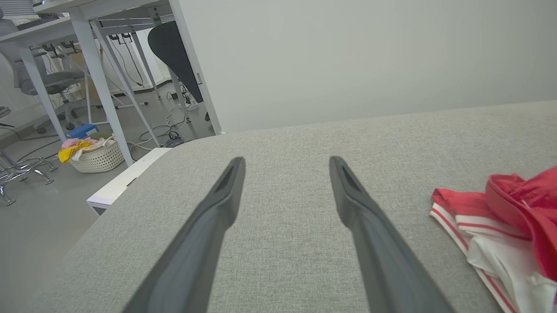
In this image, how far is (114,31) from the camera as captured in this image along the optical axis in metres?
1.408

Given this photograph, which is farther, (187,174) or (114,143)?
(114,143)

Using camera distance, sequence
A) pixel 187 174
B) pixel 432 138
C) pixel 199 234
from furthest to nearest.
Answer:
pixel 187 174 > pixel 432 138 > pixel 199 234

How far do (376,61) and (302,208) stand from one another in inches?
20.74

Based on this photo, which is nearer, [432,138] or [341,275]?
[341,275]

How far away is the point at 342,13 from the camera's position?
54.0cm

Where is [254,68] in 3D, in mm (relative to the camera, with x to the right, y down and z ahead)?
(-74, -245, 647)

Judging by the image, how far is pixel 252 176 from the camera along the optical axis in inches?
12.92

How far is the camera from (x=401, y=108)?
0.660 metres

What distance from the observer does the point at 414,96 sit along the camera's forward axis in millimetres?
636

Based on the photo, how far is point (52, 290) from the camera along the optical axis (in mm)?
232

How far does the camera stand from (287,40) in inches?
23.28

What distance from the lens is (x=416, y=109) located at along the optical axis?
655 mm

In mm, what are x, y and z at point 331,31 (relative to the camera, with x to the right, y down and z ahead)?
(143, -315, 567)

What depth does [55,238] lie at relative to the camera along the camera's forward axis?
88.5 cm

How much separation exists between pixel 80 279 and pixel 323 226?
294 millimetres

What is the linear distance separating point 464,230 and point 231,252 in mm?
226

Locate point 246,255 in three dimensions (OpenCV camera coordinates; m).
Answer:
(-0.034, 0.113, 0.222)

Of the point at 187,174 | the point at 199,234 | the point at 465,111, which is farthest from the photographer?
the point at 465,111

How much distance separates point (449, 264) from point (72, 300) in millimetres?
384

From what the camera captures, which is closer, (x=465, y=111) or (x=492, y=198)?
(x=492, y=198)

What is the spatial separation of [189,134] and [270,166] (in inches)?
50.65

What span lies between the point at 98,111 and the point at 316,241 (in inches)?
111.29
